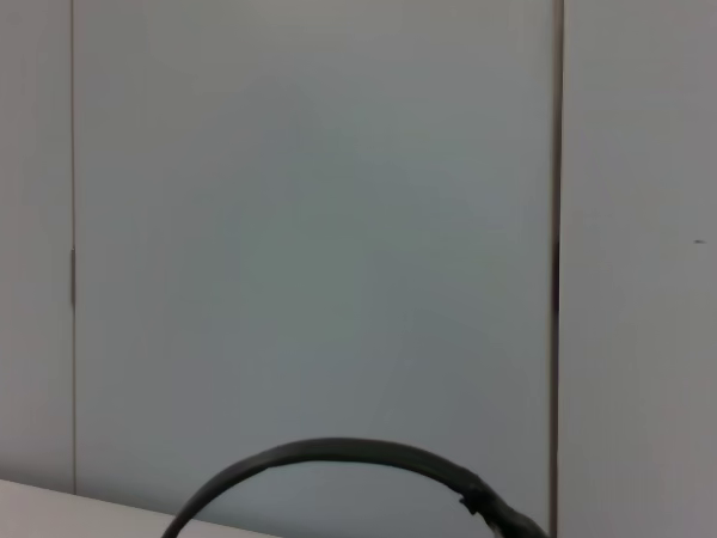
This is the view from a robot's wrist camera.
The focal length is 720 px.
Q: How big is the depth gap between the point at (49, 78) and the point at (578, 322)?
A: 0.170 meters
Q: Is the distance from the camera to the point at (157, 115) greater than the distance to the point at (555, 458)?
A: Yes
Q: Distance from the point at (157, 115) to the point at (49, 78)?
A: 0.116 meters
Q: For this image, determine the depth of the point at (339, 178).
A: 0.493 meters
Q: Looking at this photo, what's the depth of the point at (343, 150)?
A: 0.491 meters
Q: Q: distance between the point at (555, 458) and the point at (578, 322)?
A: 0.084 meters
